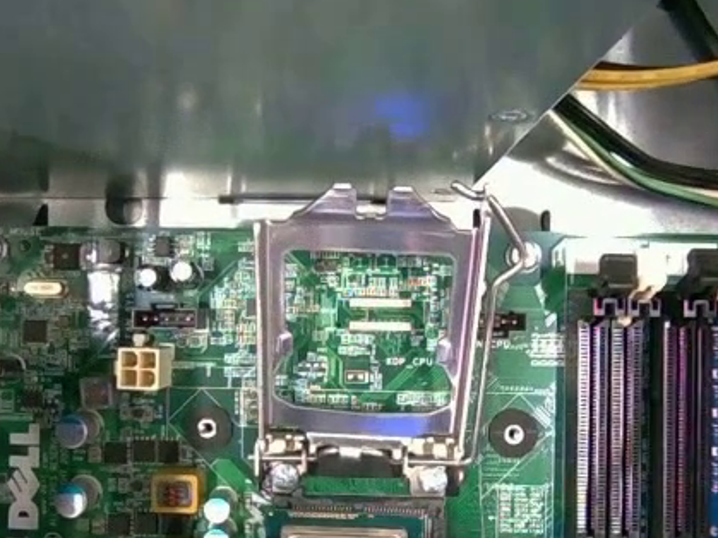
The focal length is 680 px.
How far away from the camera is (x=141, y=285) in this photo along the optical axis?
0.514 feet

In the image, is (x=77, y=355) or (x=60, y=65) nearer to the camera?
(x=60, y=65)

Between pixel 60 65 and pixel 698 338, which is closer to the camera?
pixel 60 65

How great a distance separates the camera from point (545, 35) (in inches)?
2.93

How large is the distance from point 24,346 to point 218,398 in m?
0.051

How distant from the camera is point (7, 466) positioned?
16.3 cm

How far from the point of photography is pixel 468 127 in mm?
110

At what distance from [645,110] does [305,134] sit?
10.9 centimetres

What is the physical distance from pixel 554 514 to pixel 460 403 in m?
0.041

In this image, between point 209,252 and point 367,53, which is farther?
point 209,252

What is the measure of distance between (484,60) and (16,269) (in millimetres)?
135

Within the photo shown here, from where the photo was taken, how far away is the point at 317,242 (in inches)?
5.81

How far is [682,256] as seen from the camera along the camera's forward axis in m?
0.155

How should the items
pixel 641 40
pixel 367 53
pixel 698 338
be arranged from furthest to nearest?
1. pixel 641 40
2. pixel 698 338
3. pixel 367 53

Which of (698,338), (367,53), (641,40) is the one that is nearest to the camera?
(367,53)

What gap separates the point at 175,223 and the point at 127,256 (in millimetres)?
15

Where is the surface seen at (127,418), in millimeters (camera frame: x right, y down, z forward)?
(-58, 37, 164)

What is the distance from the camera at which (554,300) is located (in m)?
0.169

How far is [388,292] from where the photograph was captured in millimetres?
168

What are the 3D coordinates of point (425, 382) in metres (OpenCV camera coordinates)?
(0.016, 0.028, 0.167)

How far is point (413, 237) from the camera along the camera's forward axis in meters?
0.146

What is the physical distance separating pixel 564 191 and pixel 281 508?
107mm

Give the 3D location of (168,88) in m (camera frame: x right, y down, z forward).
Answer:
(-0.026, -0.024, 0.091)
